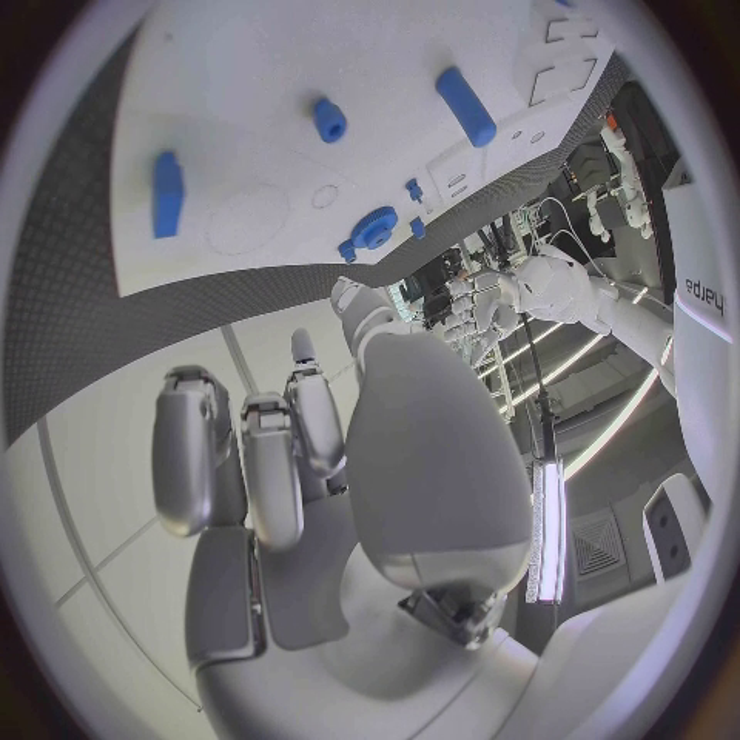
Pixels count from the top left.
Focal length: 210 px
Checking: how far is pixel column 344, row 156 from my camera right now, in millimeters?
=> I'd say 114 mm.
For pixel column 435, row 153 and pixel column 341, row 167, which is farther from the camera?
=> Pixel column 435, row 153 is deeper.
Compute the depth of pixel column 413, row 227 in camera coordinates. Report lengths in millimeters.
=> Depth: 284 mm.
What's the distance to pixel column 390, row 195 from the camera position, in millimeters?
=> 192 mm from the camera.
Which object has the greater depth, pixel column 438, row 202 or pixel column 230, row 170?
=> Pixel column 438, row 202 is deeper.
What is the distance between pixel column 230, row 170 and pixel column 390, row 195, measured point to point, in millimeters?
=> They're about 164 mm apart.
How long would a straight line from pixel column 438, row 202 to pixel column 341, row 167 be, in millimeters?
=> My estimate is 198 mm.
